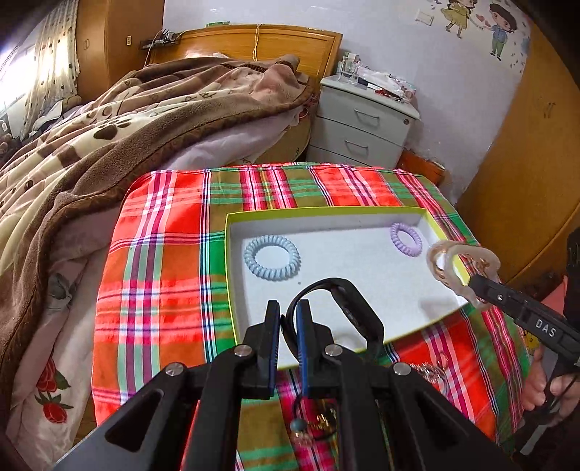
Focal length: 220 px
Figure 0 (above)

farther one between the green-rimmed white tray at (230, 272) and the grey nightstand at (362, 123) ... The grey nightstand
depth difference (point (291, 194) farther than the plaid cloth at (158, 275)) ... 9.7 centimeters
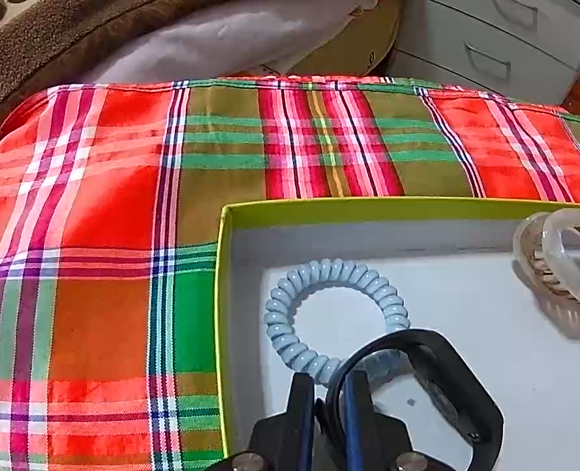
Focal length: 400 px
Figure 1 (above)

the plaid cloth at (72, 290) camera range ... 14.7 centimeters
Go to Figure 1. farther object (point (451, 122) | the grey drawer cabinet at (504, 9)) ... The grey drawer cabinet at (504, 9)
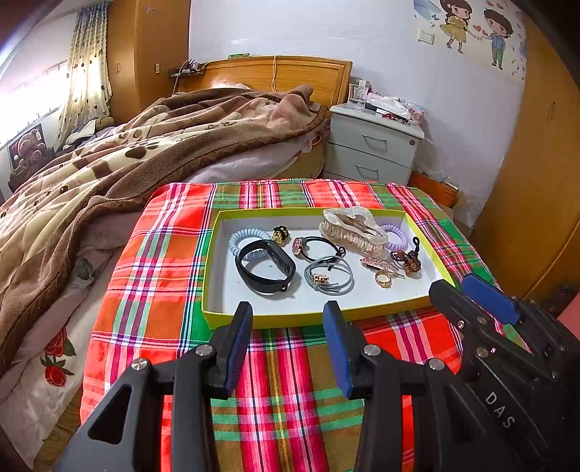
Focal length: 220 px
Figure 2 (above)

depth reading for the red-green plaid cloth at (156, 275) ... 23.4 centimeters
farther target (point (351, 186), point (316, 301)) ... Point (351, 186)
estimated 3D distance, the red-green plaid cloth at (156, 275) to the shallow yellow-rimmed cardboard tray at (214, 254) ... 8.0 centimeters
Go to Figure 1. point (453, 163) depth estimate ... 21.1 centimeters
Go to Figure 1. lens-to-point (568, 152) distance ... 24.7 centimeters
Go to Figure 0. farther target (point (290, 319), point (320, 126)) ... Point (320, 126)
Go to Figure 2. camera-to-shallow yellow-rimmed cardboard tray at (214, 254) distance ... 24.4 centimeters
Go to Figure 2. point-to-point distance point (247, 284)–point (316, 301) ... 7.6 centimeters
